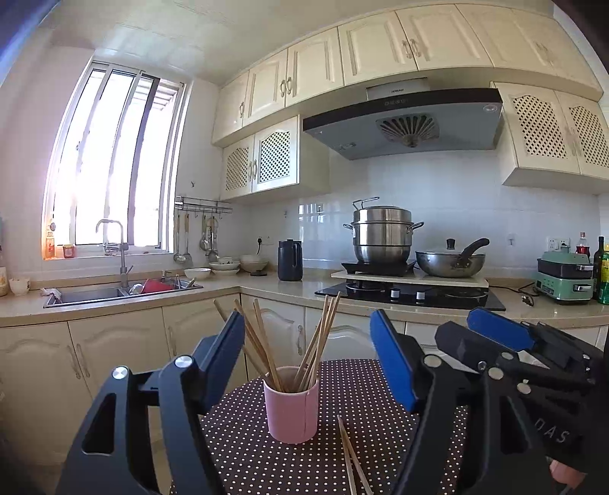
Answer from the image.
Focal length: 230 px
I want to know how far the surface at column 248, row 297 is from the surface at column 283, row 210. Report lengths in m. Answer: 0.815
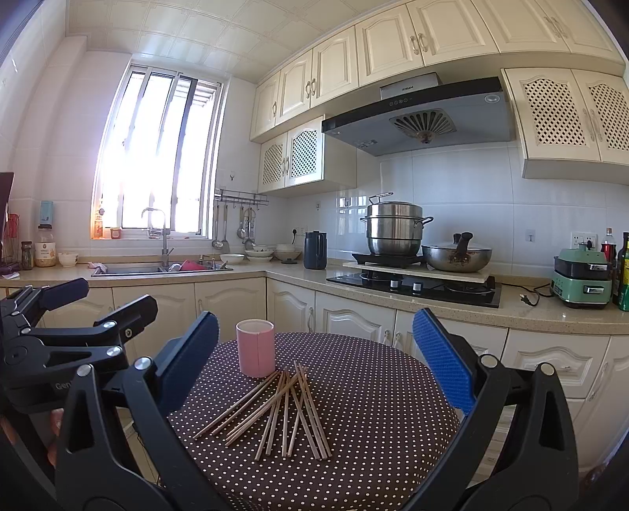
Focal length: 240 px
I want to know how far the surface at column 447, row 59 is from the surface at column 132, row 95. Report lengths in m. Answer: 2.077
